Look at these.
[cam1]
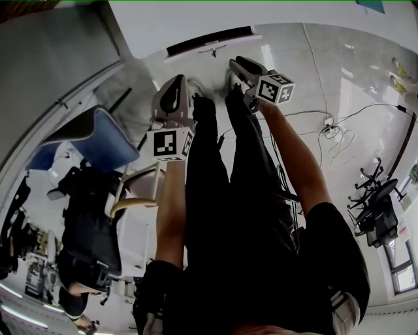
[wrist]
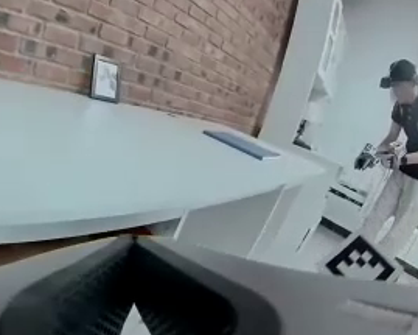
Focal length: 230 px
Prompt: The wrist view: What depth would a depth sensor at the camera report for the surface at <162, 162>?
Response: The camera is 35 centimetres from the surface at <162, 162>.

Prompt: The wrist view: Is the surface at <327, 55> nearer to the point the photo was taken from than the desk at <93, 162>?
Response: no

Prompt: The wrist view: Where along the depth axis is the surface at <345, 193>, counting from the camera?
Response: Maybe 161 centimetres.

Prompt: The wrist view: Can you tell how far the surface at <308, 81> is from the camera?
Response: 158 centimetres.

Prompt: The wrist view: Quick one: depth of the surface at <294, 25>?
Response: 156 centimetres, roughly.

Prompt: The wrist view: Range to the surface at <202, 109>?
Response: Roughly 122 centimetres from the viewpoint.

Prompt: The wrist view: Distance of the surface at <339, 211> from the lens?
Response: 261 centimetres.

